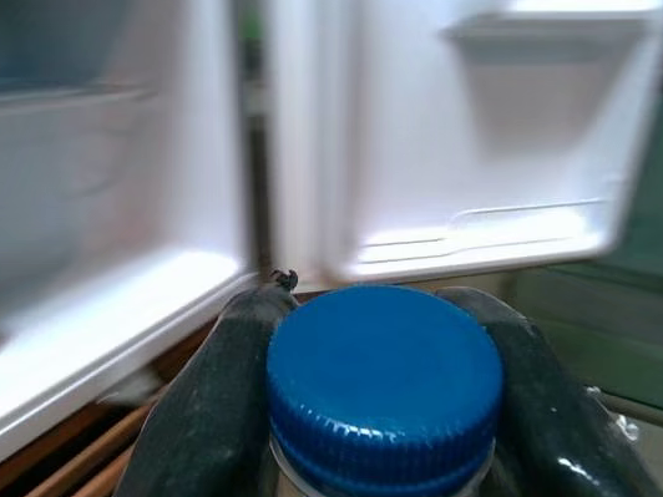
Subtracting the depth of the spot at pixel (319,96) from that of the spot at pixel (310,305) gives -378 mm.
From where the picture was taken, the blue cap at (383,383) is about 62 mm away.
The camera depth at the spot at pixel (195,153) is 524 mm.
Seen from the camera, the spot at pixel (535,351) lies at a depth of 69 mm.
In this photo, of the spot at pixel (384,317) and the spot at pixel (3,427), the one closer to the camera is the spot at pixel (384,317).
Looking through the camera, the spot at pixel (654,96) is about 482 mm away.
